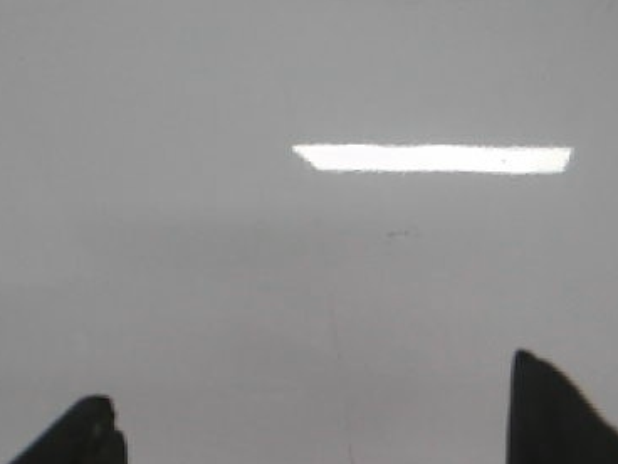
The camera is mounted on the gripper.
The spot at <78, 187> is at a depth of 35.7 centimeters.
In this image, the depth of the spot at <489, 73> is roughly 34.9 centimeters.
The vector from the spot at <563, 330> to the spot at <163, 394> has a length of 17.1 centimeters.
As the crow flies, the spot at <178, 239> to the spot at <343, 370> is 9.0 centimeters.
The picture puts the spot at <178, 239> at a depth of 35.4 centimeters.
In camera coordinates, the spot at <563, 330> has a depth of 34.8 centimeters.
A string stretched from the spot at <489, 73> to the spot at <26, 394> would measure 24.0 centimeters.
The spot at <26, 394> has a depth from the camera of 35.6 centimeters.
